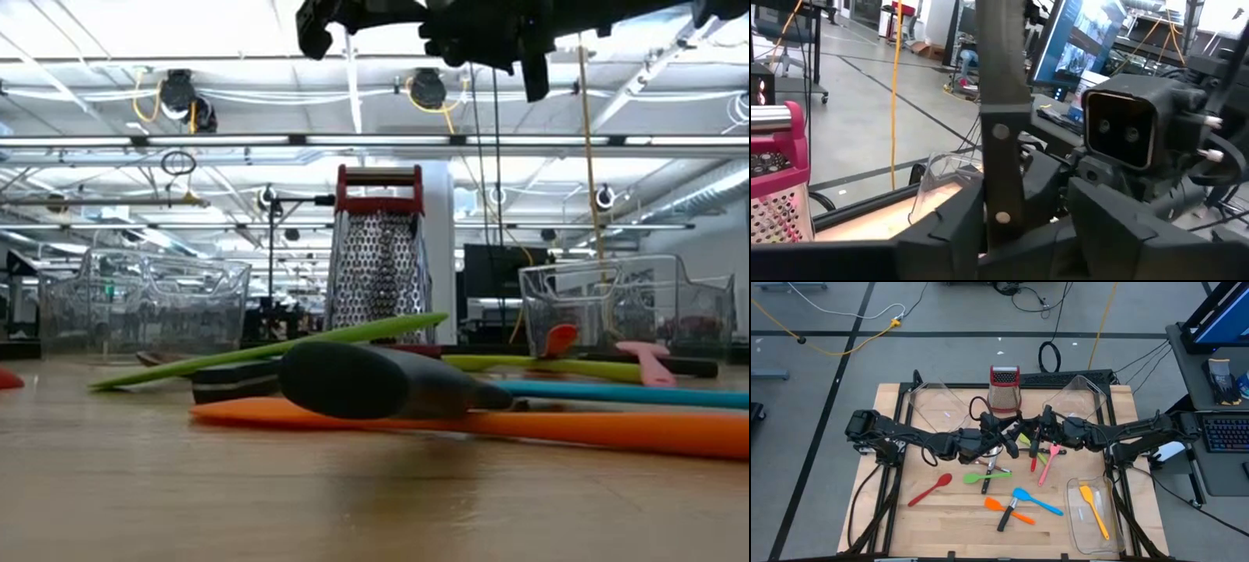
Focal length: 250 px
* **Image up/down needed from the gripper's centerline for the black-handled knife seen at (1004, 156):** Up
